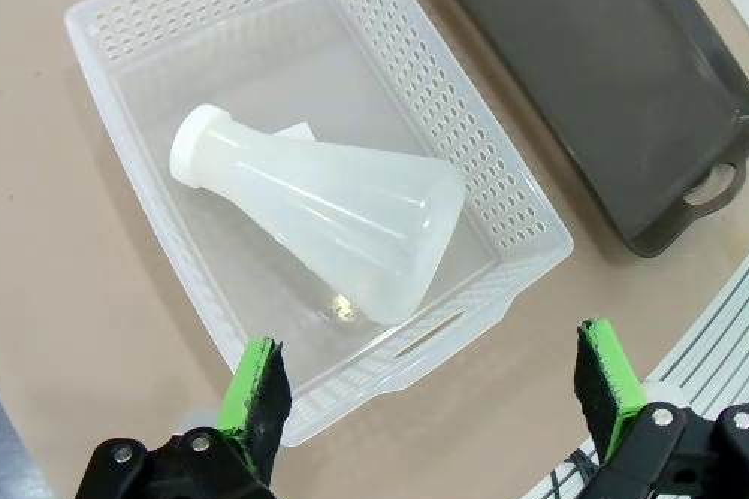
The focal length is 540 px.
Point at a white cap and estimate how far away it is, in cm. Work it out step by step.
Location: (207, 114)
Edges: (179, 181), (212, 104)
Size in the image = sqrt((212 - 179)^2 + (181 - 104)^2) = 84 px
Physical size ≈ 5.1 cm
Depth = focal length * physical size / size in the image = 540 * 5.1 / 84 = 32.8 cm
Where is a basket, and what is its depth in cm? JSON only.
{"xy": [286, 27], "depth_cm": 39.6}
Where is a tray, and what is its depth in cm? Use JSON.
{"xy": [612, 50], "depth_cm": 48.8}
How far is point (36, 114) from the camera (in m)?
0.32
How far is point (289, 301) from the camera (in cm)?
34.5
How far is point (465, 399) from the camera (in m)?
0.36
